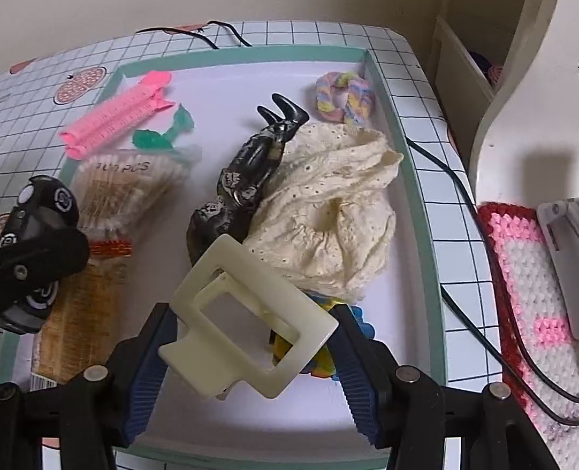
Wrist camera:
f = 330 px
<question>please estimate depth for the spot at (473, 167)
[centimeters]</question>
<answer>roughly 22.7cm</answer>
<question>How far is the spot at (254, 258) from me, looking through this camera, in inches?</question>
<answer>roughly 4.3in</answer>
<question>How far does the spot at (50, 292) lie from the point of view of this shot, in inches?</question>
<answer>roughly 4.0in</answer>
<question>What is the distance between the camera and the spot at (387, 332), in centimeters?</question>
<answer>roughly 16.7cm</answer>
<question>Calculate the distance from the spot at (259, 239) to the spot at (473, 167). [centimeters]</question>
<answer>roughly 18.3cm</answer>
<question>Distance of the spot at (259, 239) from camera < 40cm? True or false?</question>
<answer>true</answer>
